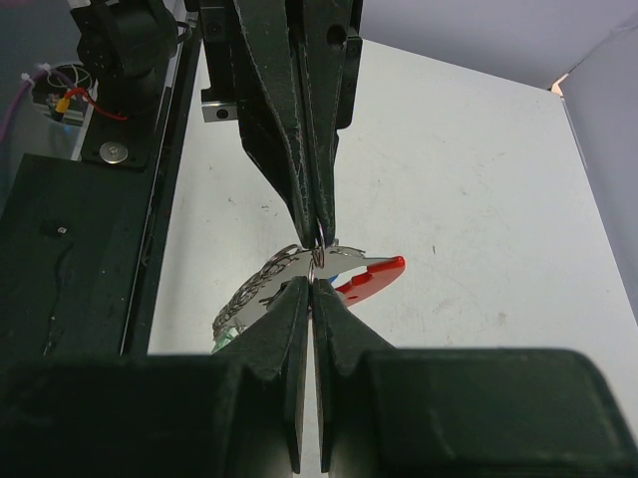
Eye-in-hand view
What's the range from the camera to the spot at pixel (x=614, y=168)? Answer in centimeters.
68.5

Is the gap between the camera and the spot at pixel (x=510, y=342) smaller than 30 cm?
No

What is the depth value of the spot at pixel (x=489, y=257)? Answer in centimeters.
56.5

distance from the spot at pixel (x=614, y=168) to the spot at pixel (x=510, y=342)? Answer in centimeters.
41.0

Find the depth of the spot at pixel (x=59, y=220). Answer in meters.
0.404

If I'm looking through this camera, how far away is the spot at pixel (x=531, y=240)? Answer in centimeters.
60.5

